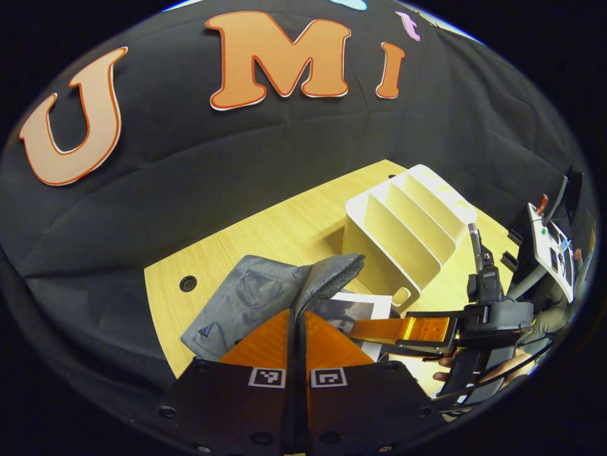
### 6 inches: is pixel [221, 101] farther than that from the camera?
yep

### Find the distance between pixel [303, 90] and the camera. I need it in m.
0.388 metres

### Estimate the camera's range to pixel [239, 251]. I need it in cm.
56.1 centimetres

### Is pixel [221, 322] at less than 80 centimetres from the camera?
yep

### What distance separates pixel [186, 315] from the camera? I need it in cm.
40.2 centimetres

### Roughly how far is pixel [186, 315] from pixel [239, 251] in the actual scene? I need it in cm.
26.0 centimetres

